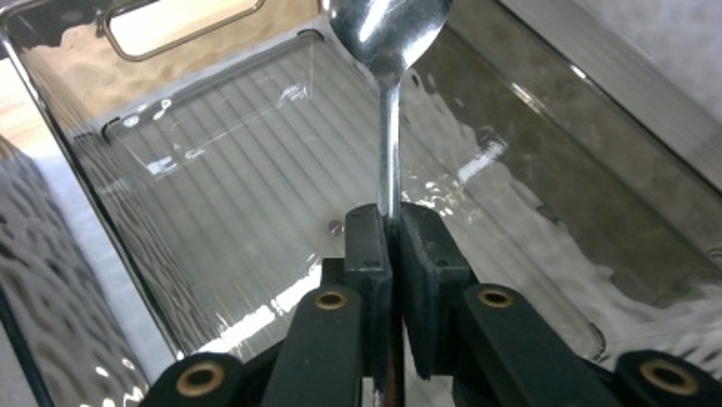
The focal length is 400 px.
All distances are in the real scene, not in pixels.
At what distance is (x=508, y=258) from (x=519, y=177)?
4.7 cm

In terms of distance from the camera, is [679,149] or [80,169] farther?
[679,149]

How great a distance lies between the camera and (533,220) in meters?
0.194

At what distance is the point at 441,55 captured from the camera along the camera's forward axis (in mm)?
185

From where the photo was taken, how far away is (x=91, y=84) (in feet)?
0.655

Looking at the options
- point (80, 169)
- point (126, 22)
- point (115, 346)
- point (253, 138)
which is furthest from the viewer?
point (253, 138)

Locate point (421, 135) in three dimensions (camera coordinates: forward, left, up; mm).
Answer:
(233, -35, 40)

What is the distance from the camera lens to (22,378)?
165 millimetres

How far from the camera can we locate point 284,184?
0.215 meters

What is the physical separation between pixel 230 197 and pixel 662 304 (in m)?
0.200

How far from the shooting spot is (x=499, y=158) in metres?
0.191

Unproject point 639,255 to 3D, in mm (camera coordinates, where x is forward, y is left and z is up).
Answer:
(151, -107, -20)

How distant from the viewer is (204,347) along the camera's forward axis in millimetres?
176

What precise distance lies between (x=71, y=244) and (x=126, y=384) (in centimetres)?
7.8

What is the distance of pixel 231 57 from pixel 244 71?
1.1 centimetres

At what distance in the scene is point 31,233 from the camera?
15.3 centimetres

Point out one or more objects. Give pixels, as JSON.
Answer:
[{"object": "spoon", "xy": [390, 46]}]

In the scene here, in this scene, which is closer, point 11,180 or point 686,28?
point 11,180
